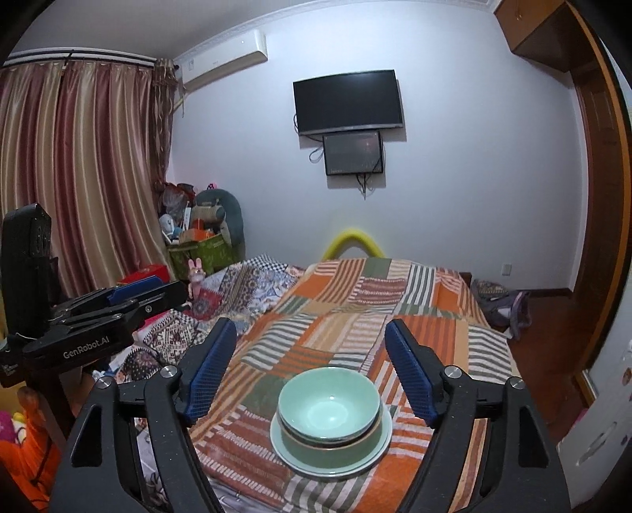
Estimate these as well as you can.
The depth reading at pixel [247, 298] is 1157 mm.
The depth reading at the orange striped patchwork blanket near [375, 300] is 827 mm.
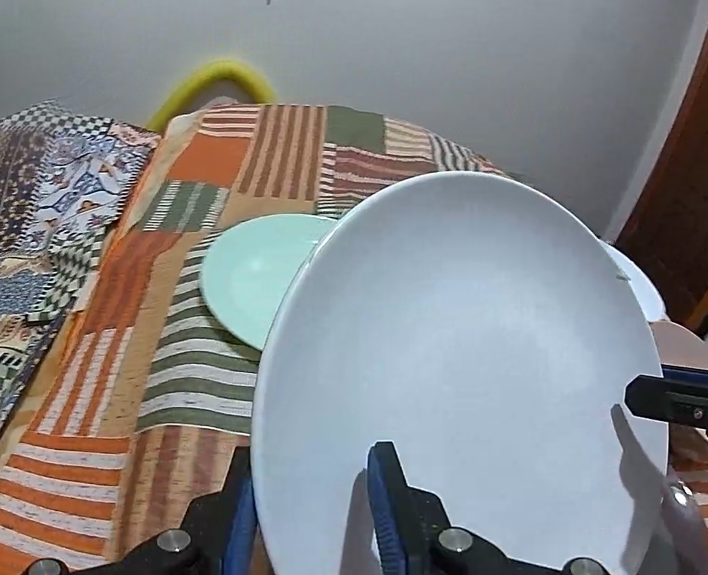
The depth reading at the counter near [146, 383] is 289 mm.
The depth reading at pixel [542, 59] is 1551 mm.
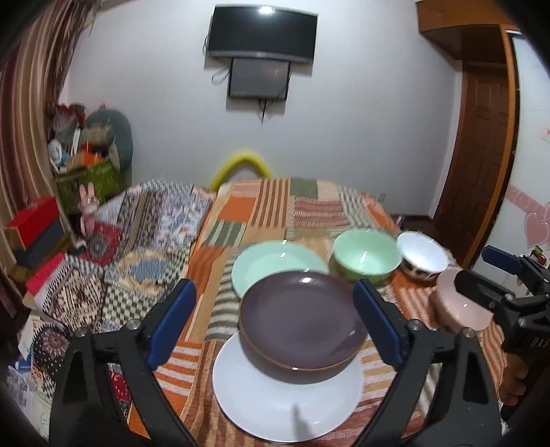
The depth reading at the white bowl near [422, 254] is 435 mm.
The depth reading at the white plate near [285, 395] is 202 mm.
